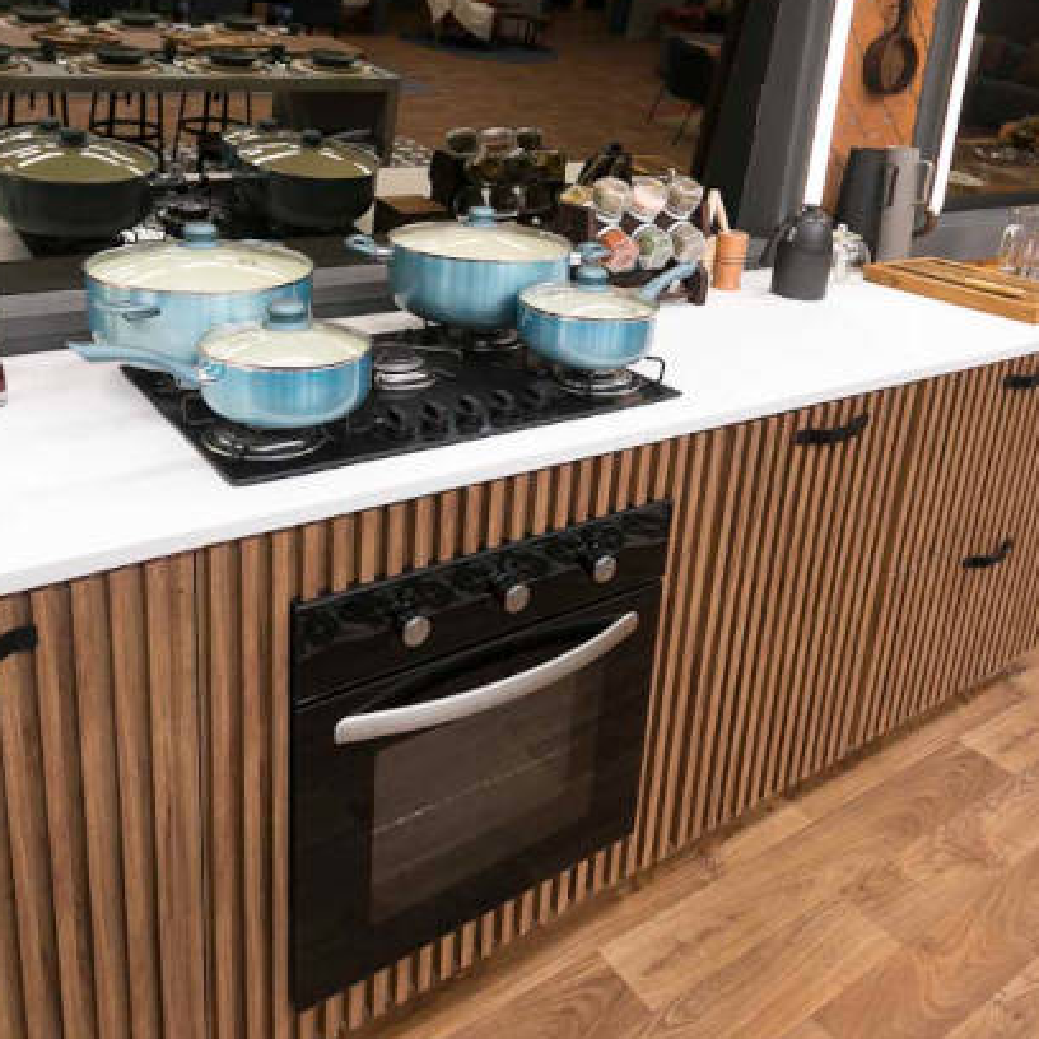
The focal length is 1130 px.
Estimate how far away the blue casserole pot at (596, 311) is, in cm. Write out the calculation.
Edges: (520, 293), (687, 279)
Physical span ≈ 24.0 cm
Span in pixels = √((687 - 520)² + (293 - 279)²) = 168 px
Depth = focal length · physical span / span in pixels = 1130 · 24.0 / 168 = 161.4 cm
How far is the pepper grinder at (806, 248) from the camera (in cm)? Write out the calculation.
Edges: (807, 205), (800, 301)
Physical span ≈ 19.5 cm
Span in pixels = √((807 - 800)² + (301 - 205)²) = 96 px
Depth = focal length · physical span / span in pixels = 1130 · 19.5 / 96 = 229.5 cm
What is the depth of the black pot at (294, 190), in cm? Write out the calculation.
Edges: (233, 166), (381, 166)
Physical span ≈ 25.5 cm
Span in pixels = 381 - 233 = 148 px
Depth = focal length · physical span / span in pixels = 1130 · 25.5 / 148 = 194.7 cm
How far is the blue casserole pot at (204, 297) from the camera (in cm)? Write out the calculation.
Edges: (85, 296), (312, 296)
Physical span ≈ 30.4 cm
Span in pixels = 312 - 85 = 227 px
Depth = focal length · physical span / span in pixels = 1130 · 30.4 / 227 = 151.3 cm
